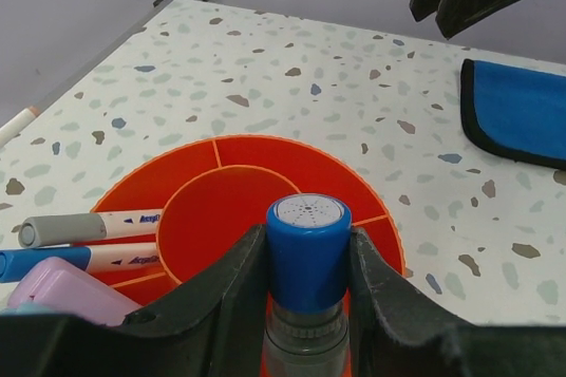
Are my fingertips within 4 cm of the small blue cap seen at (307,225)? yes
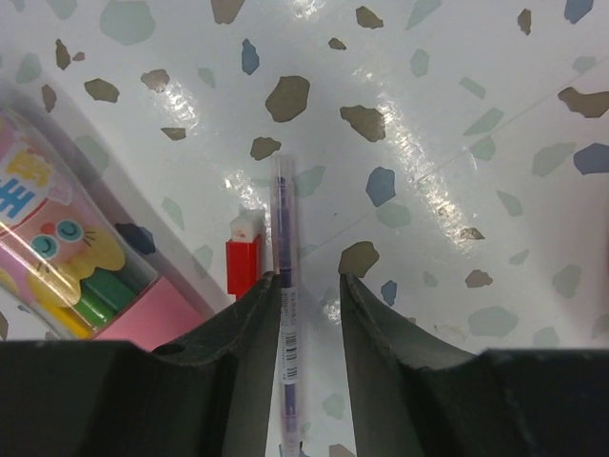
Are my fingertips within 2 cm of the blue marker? no
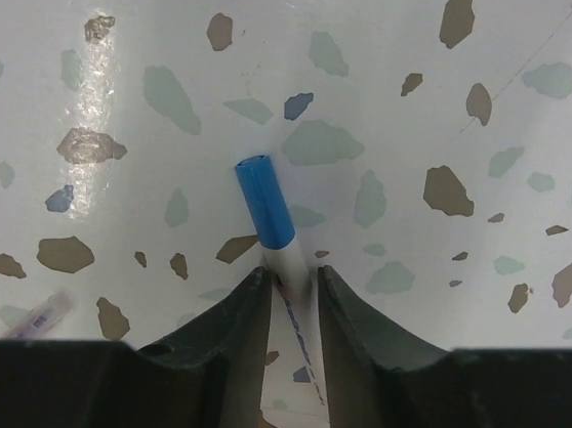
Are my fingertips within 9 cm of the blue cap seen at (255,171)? yes
